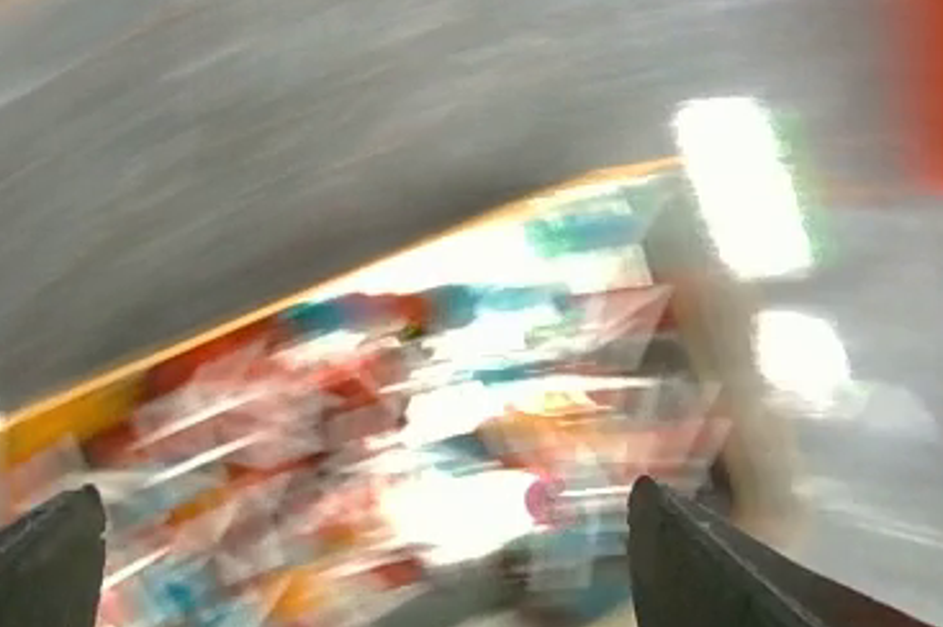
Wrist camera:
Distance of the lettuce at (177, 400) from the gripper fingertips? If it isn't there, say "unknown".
unknown

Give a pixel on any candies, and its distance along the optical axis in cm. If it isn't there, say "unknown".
(386, 510), 29.6 cm

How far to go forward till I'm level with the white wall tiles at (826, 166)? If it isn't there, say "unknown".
unknown

